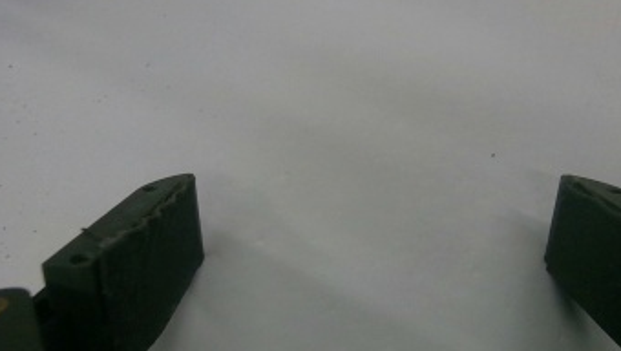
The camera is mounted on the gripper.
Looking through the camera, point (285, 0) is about 153 mm away.
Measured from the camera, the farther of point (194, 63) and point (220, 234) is point (194, 63).
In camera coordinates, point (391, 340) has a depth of 104 mm.
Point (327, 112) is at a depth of 134 mm.
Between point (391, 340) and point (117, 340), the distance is 66 mm.
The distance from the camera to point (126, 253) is 68 mm.
